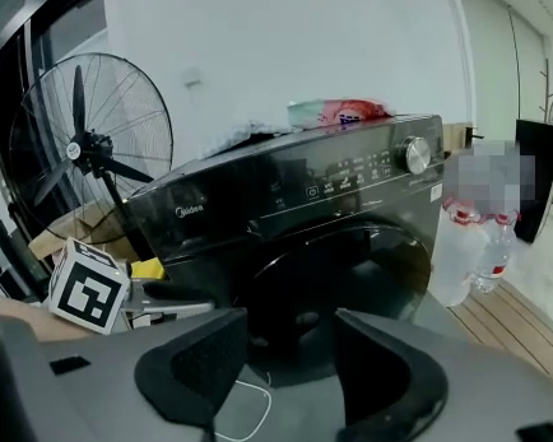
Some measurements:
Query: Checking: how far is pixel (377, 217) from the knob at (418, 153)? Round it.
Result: 5 in
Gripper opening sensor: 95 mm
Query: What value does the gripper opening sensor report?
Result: The gripper opening sensor reports 95 mm.
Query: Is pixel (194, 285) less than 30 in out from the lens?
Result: yes
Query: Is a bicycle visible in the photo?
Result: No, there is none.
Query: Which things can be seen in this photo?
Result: The photo shows a dark front-loading washing machine, a fan, a cube with a black-and-white marker, clear plastic bottles, a colourful package and a pair of black gripper jaws.
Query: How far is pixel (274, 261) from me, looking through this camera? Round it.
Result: 11 in
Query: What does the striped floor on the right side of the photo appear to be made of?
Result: It appears to be made of wooden planks.
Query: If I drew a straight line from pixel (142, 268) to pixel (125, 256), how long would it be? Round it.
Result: 25 in
